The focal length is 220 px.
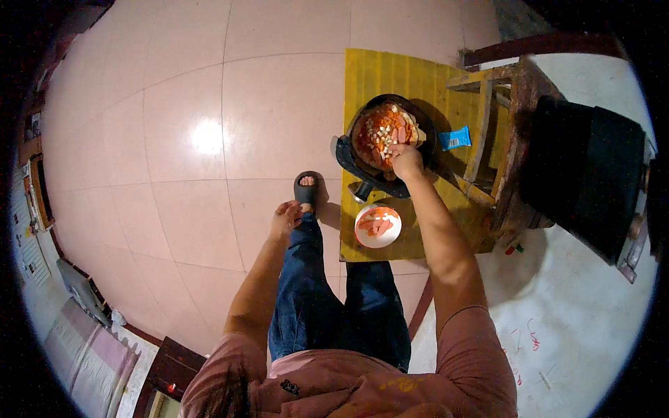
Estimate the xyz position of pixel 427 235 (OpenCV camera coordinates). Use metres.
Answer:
(0.159, 0.048, 0.350)

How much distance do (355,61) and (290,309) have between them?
0.661 metres

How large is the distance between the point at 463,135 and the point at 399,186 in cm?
27.2

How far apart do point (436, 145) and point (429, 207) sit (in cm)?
28.0

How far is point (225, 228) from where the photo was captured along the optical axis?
1.052 m

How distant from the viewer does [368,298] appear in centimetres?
60.0

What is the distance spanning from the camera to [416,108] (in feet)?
1.595

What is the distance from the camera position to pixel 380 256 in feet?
2.358

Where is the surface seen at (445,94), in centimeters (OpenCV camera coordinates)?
(31.0, -32.4, 48.9)

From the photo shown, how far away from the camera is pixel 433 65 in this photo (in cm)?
45.5

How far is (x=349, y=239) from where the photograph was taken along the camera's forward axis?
0.654 metres

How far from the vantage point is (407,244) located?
72.1 cm

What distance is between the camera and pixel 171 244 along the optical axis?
106.2 cm

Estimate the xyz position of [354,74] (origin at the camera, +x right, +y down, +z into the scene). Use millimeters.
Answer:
(45, -339, 464)

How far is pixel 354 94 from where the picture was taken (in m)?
0.487

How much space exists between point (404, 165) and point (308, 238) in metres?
0.465
